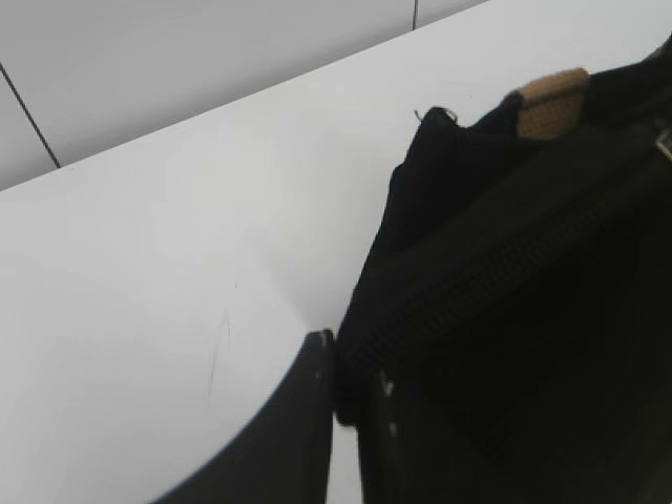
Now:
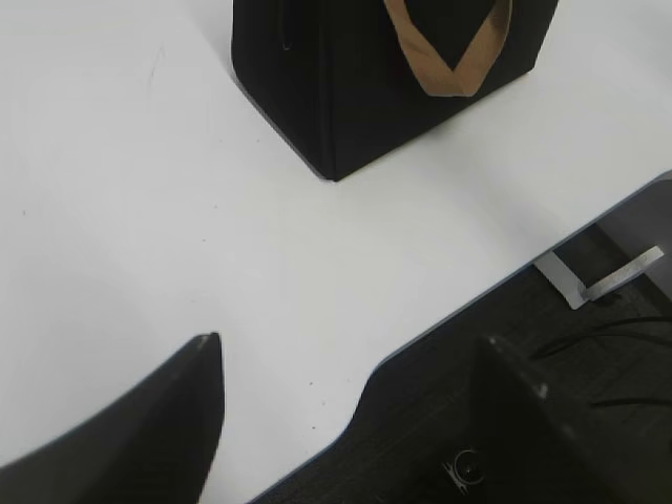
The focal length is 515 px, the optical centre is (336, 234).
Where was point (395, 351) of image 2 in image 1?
out of view
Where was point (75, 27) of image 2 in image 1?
[116, 296]
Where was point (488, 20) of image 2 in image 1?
out of view
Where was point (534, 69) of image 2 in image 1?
out of view
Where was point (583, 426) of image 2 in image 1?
on the gripper
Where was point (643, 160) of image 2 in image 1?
out of view
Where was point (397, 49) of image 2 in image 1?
out of view
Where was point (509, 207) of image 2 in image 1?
out of view
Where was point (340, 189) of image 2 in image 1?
out of view
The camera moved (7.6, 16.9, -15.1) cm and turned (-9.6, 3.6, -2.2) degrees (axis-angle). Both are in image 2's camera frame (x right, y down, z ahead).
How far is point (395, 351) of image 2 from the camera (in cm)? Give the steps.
In image 1: out of view, so can't triangulate
Estimated depth ≈ 34.7 cm
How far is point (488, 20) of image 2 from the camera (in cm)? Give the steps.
In image 1: out of view, so can't triangulate
Estimated depth ≈ 39.1 cm
